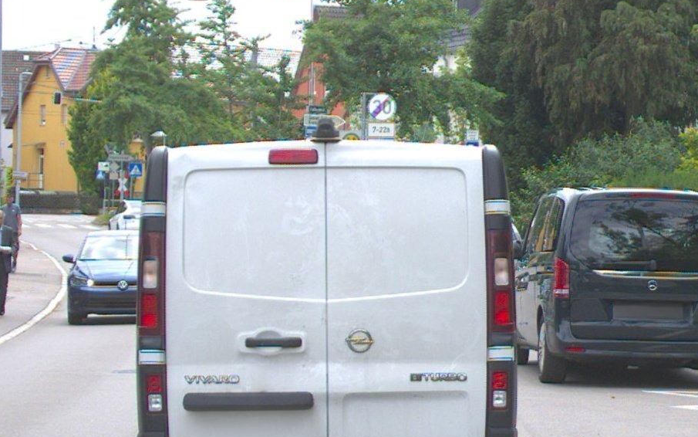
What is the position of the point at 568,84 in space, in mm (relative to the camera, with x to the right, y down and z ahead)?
(4993, -3024, 59904)

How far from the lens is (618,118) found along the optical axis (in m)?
61.0

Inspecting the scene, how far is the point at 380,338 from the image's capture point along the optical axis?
12.2 metres

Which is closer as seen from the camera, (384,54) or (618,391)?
(618,391)

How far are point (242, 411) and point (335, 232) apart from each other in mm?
926

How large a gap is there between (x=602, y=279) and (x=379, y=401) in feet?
39.1

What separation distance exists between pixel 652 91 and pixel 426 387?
4894 cm

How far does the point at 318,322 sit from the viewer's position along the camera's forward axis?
12.0 metres

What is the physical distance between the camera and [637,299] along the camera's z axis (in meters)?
24.0

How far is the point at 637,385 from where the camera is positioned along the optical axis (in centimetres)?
2430

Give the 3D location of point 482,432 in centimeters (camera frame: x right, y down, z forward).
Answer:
(61, 98, 1220)

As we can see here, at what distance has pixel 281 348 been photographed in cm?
1213

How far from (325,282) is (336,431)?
68cm

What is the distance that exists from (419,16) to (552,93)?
5.99 m

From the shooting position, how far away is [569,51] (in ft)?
195

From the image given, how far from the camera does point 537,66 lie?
6208 cm

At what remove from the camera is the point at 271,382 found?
481 inches

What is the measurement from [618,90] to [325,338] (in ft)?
156

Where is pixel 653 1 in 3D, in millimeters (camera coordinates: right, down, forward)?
(6927, -4899, 60069)

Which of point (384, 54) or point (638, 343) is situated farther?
point (384, 54)
